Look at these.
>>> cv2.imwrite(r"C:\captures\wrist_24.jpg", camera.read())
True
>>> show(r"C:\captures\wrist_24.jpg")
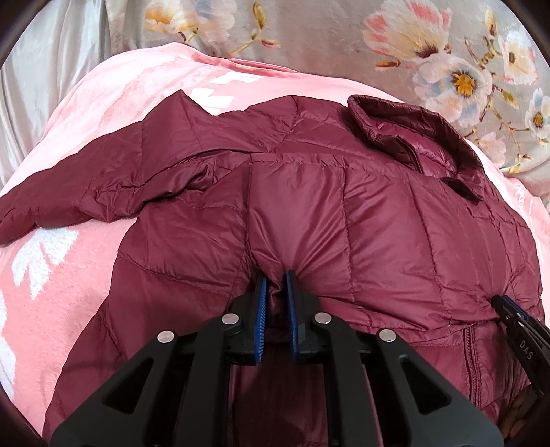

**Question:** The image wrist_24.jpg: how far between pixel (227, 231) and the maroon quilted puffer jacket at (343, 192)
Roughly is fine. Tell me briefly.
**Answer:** Somewhere around 8 centimeters.

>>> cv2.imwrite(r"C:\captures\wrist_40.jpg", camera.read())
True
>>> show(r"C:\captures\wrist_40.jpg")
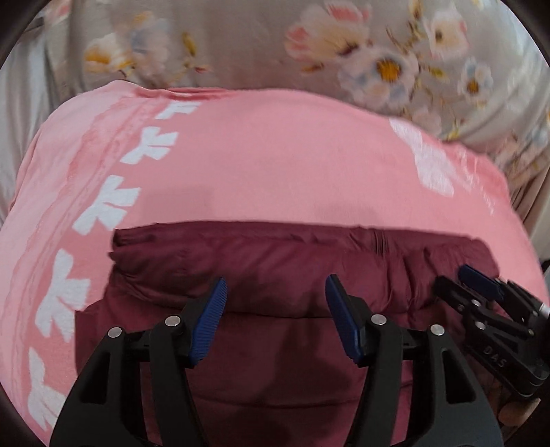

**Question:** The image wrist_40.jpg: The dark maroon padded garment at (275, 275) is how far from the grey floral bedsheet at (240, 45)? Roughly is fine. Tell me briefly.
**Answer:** It's about 47 centimeters.

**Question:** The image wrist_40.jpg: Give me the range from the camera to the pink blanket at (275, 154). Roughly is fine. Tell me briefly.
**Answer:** About 33 centimeters from the camera.

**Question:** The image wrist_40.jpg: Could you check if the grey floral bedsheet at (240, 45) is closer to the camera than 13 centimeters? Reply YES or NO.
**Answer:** NO

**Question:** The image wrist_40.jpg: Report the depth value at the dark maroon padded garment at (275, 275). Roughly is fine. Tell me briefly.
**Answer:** Its depth is about 13 centimeters.

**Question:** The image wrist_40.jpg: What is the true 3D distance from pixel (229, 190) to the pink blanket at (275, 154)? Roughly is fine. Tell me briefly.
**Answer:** About 10 centimeters.

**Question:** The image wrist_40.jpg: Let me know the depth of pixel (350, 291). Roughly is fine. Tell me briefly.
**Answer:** 14 centimeters or so.

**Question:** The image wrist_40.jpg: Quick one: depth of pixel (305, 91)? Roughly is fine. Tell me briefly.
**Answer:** Its depth is about 45 centimeters.

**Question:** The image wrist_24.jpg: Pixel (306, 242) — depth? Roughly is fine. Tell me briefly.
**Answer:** 12 centimeters from the camera.

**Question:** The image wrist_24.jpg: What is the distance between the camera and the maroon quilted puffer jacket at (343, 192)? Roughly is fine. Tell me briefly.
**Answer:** The camera is 14 centimeters from the maroon quilted puffer jacket at (343, 192).

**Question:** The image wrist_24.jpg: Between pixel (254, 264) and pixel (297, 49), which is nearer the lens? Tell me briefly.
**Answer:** Pixel (254, 264), it seems.

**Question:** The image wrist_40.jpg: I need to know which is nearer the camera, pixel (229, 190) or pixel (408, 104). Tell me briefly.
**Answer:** Going with pixel (229, 190).

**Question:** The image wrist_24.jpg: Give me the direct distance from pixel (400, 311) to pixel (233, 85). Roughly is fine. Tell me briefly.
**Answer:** About 42 centimeters, straight-line.

